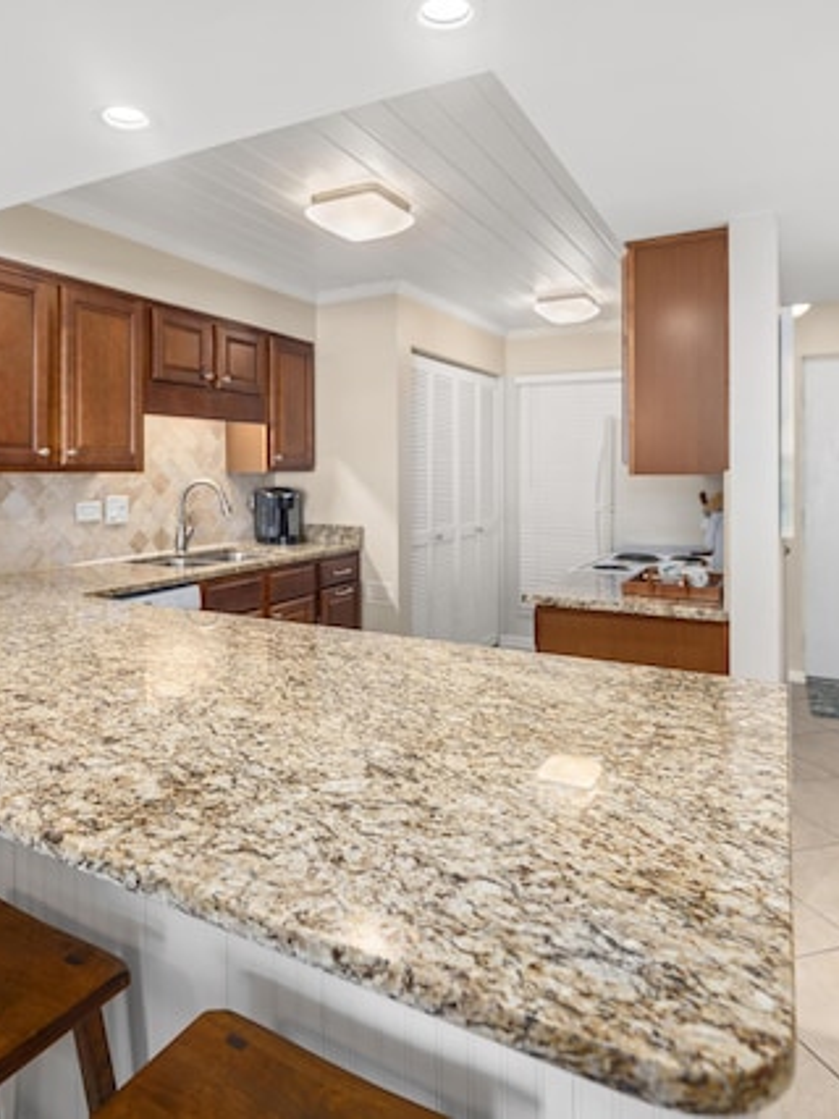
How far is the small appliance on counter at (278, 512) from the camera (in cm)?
451.2
